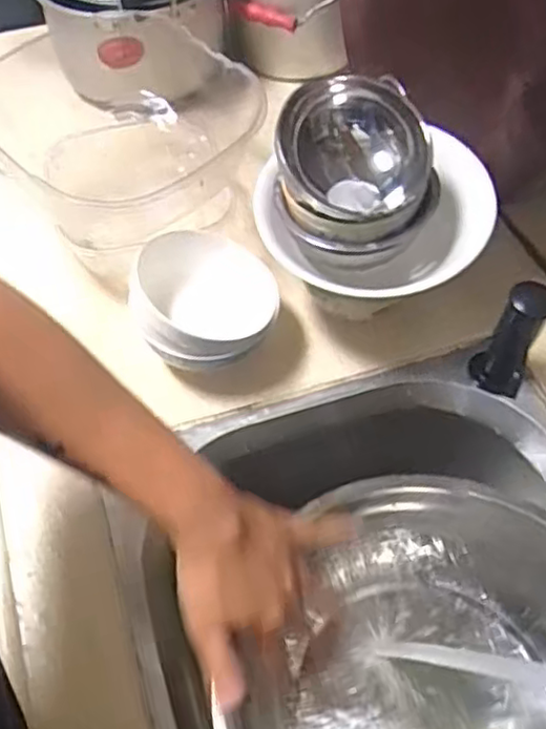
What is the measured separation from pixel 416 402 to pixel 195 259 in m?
0.245

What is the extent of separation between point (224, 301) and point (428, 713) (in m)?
0.383

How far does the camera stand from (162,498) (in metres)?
0.415

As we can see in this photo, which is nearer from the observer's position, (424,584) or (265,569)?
(265,569)

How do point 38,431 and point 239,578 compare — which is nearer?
point 38,431

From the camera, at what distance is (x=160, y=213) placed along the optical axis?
636 millimetres

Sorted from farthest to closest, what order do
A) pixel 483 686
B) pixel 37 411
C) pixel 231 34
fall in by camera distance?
pixel 231 34 → pixel 483 686 → pixel 37 411

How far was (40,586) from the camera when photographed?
1.729ft

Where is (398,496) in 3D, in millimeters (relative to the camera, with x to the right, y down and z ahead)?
(93, 98, 537)

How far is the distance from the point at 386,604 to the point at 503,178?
0.378m

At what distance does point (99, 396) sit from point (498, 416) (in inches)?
15.73

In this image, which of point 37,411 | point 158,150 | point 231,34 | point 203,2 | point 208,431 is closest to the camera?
point 37,411

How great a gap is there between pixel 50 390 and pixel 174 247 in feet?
0.977

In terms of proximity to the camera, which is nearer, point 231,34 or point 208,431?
point 208,431

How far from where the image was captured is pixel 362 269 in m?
0.598

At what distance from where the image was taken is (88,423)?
1.250ft

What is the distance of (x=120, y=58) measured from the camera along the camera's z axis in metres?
0.800

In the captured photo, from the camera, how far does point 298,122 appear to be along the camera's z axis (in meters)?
0.573

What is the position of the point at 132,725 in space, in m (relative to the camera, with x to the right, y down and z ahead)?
(-0.097, 0.248, 0.489)

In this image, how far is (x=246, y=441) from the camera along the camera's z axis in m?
0.636

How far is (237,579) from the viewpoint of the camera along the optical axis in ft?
1.429

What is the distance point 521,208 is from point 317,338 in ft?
0.721

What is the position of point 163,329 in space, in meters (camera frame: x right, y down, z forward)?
(-0.090, -0.029, 0.569)
